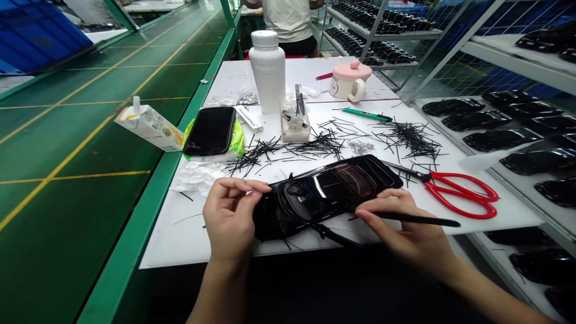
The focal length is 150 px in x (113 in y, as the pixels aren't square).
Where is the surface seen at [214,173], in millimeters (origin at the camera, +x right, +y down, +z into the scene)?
(-116, 25, 240)

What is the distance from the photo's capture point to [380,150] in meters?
0.310

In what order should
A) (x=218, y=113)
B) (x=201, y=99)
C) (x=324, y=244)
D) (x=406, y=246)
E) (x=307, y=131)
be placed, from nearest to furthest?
(x=406, y=246)
(x=324, y=244)
(x=307, y=131)
(x=218, y=113)
(x=201, y=99)

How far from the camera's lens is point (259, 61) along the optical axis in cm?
27.6

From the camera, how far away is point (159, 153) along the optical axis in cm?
34.2

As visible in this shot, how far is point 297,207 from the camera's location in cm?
20.3

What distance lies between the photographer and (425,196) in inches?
9.63

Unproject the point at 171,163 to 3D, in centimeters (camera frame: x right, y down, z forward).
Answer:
(-24.3, 0.4, 31.8)

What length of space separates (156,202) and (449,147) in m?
0.604

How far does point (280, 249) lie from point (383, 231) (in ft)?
0.452

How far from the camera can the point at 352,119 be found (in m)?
0.376

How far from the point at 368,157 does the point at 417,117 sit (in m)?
0.286

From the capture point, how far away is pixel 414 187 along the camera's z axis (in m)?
0.257

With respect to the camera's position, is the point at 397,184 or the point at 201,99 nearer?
the point at 397,184

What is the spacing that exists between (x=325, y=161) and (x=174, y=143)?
12.45 inches

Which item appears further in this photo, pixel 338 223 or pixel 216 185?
pixel 338 223

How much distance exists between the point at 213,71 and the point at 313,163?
2.165 ft

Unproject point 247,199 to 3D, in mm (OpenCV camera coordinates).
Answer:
(-43, 54, 161)

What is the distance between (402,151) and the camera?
306 millimetres

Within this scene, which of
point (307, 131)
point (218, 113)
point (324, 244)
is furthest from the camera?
point (218, 113)

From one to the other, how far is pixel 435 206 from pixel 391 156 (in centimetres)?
13.2

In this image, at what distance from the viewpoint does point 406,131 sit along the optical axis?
1.126 feet

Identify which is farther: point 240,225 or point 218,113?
point 218,113
